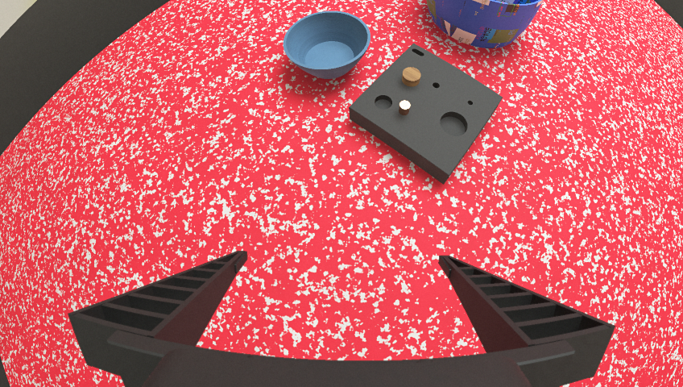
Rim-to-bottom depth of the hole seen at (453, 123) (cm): 1.0
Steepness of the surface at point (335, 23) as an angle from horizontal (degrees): 65
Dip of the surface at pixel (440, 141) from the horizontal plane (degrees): 0
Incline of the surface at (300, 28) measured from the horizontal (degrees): 69
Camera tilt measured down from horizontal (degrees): 70
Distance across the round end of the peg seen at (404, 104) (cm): 1.1
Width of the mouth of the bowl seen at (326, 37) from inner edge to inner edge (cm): 9.9
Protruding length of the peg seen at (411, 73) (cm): 1.1
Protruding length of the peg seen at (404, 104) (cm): 1.2
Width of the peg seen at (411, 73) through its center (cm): 2.1
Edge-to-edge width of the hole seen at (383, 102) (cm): 2.0
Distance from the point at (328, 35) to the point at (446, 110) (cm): 19.1
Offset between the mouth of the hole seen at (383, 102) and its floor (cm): 0.8
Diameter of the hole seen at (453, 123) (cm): 3.1
